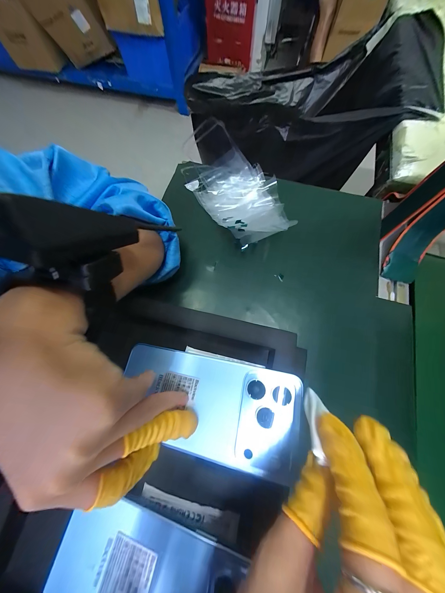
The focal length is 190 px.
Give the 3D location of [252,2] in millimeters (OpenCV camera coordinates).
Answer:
(172, -1672, 1089)

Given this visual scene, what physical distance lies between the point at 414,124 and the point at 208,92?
47.8 cm

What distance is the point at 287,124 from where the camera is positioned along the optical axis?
42.1 centimetres

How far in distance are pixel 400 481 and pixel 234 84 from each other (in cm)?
81.6

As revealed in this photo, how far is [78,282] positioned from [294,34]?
2.779m

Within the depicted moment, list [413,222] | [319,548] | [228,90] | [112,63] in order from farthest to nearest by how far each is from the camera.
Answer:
[112,63], [228,90], [413,222], [319,548]

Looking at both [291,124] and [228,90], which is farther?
[228,90]

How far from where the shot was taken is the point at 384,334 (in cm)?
25.3

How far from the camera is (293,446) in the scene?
5.64 inches

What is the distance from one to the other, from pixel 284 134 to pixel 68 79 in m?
2.152

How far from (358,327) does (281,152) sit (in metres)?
0.452

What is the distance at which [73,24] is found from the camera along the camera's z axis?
1.175m

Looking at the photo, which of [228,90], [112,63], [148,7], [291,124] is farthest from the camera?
[112,63]

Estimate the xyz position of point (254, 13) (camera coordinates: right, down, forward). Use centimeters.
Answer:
(19.6, -173.6, 117.6)

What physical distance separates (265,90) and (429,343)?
743 mm

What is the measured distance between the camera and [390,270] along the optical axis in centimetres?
26.9

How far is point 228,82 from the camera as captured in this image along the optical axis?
1.742ft

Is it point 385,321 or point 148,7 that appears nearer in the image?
point 385,321

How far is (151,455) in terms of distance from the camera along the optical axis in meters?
0.147

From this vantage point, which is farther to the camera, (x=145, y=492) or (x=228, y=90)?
(x=228, y=90)

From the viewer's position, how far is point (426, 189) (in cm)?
23.0

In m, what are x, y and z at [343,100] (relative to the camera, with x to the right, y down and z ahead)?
(0.341, -0.553, 0.541)

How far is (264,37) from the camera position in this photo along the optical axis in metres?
1.332
